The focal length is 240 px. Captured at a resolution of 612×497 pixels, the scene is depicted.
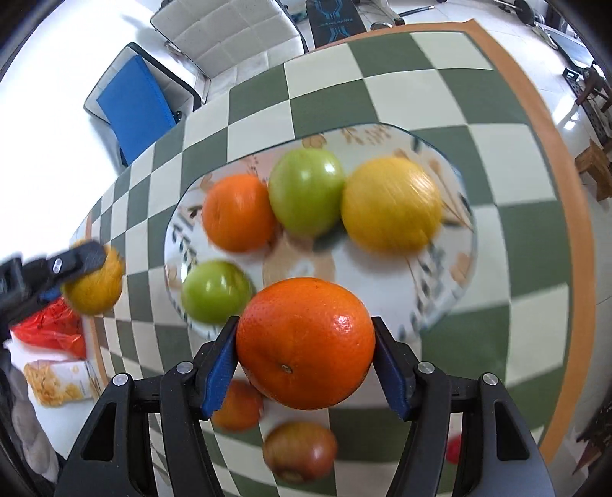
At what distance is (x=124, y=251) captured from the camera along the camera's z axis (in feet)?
0.994

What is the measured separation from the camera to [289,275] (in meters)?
0.183

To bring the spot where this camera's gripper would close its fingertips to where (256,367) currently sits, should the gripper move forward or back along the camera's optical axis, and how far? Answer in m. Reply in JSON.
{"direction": "back", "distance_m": 0.047}

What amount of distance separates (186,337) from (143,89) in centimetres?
85.1

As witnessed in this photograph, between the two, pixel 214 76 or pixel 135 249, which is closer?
pixel 135 249

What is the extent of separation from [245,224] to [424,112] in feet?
0.572

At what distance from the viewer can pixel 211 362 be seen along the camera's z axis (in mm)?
73

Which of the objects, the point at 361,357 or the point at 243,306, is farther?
the point at 243,306

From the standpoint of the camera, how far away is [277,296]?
0.291ft

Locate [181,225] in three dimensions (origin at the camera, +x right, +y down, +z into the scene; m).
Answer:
(-0.126, -0.035, 0.217)

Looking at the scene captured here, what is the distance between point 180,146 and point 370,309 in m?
0.300

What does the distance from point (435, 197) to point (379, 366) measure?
8.5 cm

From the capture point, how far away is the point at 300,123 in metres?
0.194

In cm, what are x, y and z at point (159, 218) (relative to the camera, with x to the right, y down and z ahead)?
(-18.9, -5.4, 26.4)

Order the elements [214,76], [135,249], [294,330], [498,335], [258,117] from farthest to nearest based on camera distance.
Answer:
[214,76]
[135,249]
[258,117]
[498,335]
[294,330]

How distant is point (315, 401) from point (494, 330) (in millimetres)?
147

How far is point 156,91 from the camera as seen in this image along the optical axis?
53.5 centimetres

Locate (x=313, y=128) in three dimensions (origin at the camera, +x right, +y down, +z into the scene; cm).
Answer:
(0.8, -11.7, 18.9)

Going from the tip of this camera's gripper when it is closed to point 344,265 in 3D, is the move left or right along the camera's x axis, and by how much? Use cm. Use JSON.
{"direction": "right", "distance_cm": 2.8}

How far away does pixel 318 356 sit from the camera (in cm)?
7.6

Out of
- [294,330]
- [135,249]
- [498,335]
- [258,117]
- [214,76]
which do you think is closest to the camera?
[294,330]

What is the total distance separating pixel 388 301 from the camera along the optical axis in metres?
0.151

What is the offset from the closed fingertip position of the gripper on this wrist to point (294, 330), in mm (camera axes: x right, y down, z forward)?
(-4, -12, -51)

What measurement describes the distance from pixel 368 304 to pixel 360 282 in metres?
0.016

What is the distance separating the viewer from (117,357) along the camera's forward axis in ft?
1.054

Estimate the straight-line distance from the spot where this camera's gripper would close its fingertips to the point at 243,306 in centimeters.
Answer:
5.8

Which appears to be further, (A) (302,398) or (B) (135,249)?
(B) (135,249)
